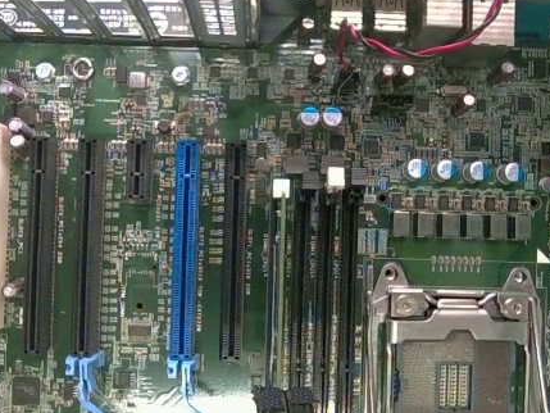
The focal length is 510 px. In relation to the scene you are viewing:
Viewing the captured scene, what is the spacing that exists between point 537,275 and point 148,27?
7.66 inches

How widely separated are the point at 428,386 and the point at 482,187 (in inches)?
3.48

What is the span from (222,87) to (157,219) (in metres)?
0.06

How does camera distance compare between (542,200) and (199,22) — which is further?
(542,200)

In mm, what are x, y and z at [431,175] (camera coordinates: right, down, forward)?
(67, -13, 220)

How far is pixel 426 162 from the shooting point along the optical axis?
0.22m

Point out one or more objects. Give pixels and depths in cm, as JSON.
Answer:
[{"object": "empty CPU socket", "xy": [460, 379], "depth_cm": 21.5}, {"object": "ram", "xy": [278, 287], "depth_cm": 21.5}]

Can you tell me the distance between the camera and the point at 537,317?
219 mm

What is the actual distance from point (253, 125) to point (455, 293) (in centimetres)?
11.2

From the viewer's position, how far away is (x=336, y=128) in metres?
0.22

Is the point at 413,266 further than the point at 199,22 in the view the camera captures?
Yes

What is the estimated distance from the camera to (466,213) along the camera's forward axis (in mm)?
219

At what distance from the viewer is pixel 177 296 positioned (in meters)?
0.20

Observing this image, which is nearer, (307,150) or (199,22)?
(199,22)

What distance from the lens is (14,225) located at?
212 mm

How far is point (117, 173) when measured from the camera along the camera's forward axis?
0.705 feet

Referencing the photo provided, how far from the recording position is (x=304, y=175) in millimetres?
200

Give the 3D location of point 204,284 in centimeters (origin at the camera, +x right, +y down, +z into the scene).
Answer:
(-3.0, 3.3, 21.5)
